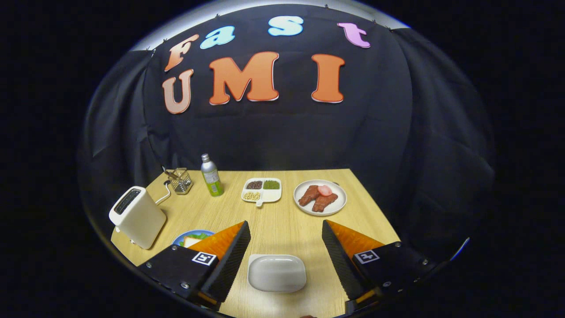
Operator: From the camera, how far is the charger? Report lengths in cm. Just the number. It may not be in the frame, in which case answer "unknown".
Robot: unknown
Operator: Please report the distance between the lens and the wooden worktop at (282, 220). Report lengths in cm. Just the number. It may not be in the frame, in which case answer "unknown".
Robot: 43.0
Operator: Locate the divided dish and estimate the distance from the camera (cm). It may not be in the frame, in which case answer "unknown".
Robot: (261, 191), 55.3cm
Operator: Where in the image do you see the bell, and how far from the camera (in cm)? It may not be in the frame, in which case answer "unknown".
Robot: unknown
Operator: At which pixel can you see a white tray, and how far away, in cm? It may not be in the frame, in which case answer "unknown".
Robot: (276, 273), 24.8cm
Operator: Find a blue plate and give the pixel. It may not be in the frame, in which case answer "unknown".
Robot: (198, 232)
